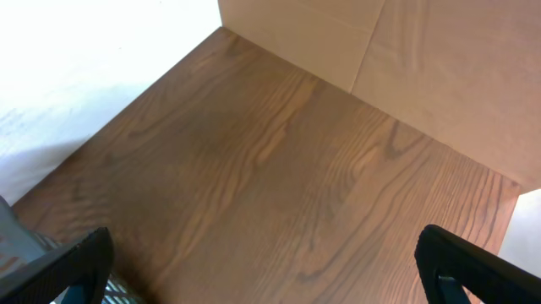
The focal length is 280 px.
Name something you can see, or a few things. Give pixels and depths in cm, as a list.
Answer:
- cardboard wall [406, 59]: 49.5 cm

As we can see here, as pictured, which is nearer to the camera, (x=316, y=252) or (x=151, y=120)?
(x=316, y=252)

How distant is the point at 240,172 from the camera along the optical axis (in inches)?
22.63

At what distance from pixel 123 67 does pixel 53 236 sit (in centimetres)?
37.0

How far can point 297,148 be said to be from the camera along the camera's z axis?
59.5 cm

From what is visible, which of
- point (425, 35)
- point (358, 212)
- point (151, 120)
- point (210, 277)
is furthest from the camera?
point (151, 120)

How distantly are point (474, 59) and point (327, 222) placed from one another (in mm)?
362

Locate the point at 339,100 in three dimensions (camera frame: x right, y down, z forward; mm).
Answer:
(168, -117, 644)

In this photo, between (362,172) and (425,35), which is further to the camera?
(362,172)

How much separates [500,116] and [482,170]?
0.145 metres

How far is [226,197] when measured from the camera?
552 mm

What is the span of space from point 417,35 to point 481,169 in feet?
1.046

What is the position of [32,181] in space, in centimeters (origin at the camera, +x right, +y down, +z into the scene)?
(-49.2, 6.5, 56.7)

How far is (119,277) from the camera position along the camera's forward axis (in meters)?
0.485

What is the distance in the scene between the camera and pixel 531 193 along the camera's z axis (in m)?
0.535

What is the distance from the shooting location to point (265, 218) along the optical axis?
53.2 cm

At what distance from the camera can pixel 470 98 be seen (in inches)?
18.54

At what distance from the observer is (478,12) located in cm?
37.3
